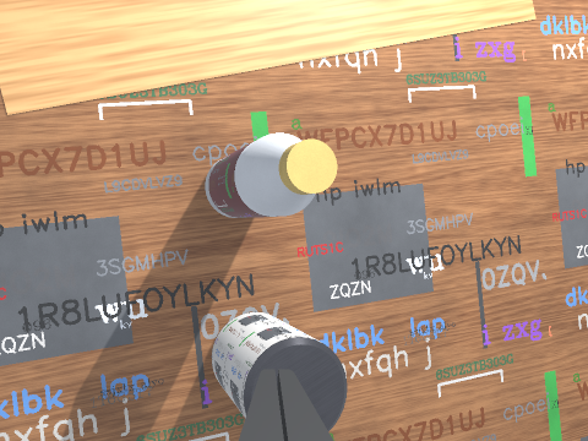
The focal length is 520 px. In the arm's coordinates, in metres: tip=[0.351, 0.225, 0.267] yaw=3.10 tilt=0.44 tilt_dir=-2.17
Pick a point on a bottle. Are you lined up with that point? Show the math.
Bottle: at (271, 177)
Going straight down, the gripper lands at: (148, 264)
Offset right in the image ≈ 0.057 m
Offset up in the image ≈ 0.062 m
Image right, in the arm's axes = (cos(yaw), sin(yaw)) = (cos(3.10), sin(3.10)) = (-0.999, 0.042)
Image up, in the arm's axes = (-sin(yaw), cos(yaw)) = (-0.042, -0.999)
Move = offset right × image right + offset up × image up = 0.057 × (-0.999, 0.042) + 0.062 × (-0.042, -0.999) = (-0.060, -0.060) m
New position = tip + move = (0.351, 0.225) + (-0.060, -0.060) = (0.291, 0.165) m
Distance to move = √((-0.060)² + (-0.060)²) = 0.085 m
Lined up (within 0.02 m)? 0.085 ≥ 0.02, so no
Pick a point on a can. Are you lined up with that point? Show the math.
Can: at (277, 349)
Going straight down, the gripper lands at: (148, 264)
Offset right in the image ≈ 0.074 m
Offset up in the image ≈ -0.048 m
Image right, in the arm's axes = (cos(yaw), sin(yaw)) = (cos(3.10), sin(3.10)) = (-0.999, 0.042)
Image up, in the arm's axes = (-sin(yaw), cos(yaw)) = (-0.042, -0.999)
Move = offset right × image right + offset up × image up = 0.074 × (-0.999, 0.042) + (-0.048) × (-0.042, -0.999) = (-0.072, 0.051) m
New position = tip + move = (0.351, 0.225) + (-0.072, 0.051) = (0.279, 0.276) m
Distance to move = √((-0.072)² + 0.051²) = 0.088 m
Lined up (within 0.02 m)? 0.088 ≥ 0.02, so no
